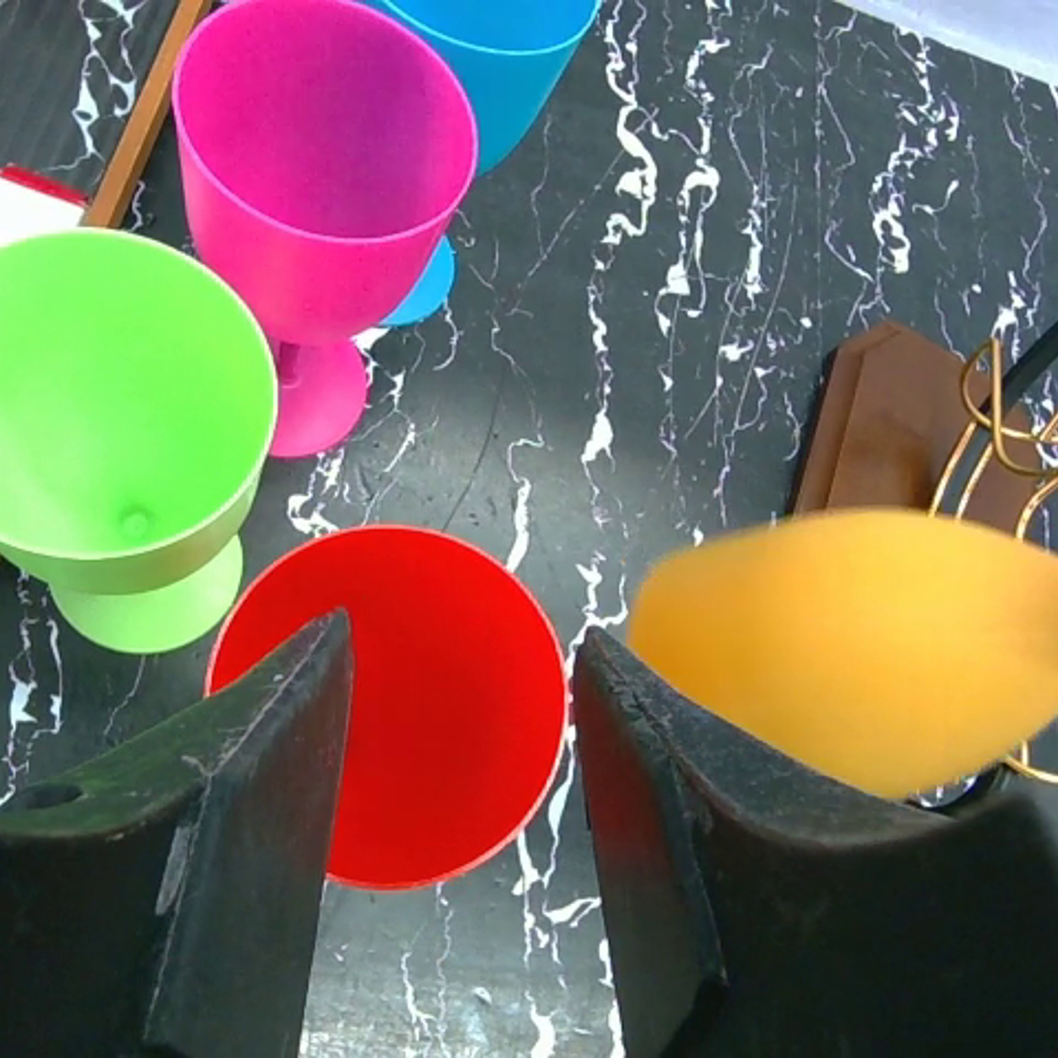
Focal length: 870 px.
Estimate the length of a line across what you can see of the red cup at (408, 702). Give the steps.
Actual size ≈ 8.3 cm
Endpoints: (303, 545), (504, 846)
Size in pixels = sqrt((504 - 303)^2 + (846 - 545)^2) = 362 px
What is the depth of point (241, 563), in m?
0.358
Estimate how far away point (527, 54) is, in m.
0.258
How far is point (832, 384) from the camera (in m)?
0.461
